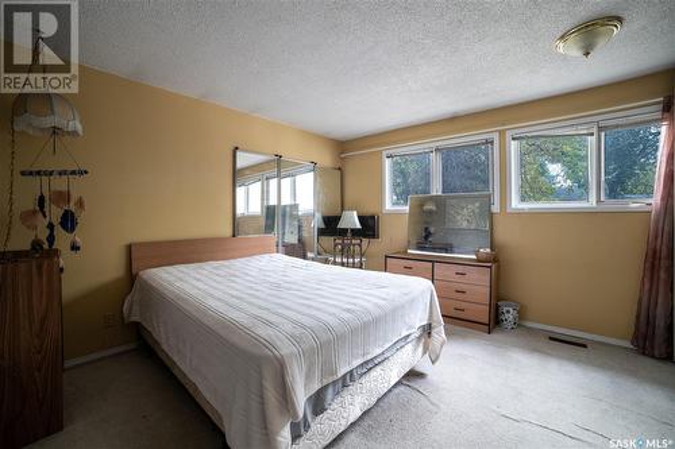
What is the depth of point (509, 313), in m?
3.176
